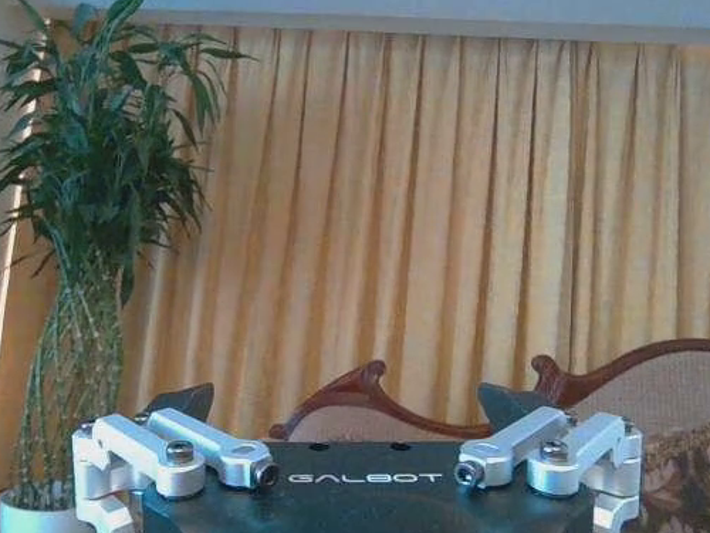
Query: What distance separates pixel (315, 33) from the camera? Roughly is fine.
Result: Around 2.6 m.
Query: Depth reading at pixel (467, 201)? Roughly is fine.
Result: Around 2.5 m.
Query: Estimate the true distance between pixel (315, 33) and pixel (608, 341). Roughly is fine.
Result: Around 1.9 m.
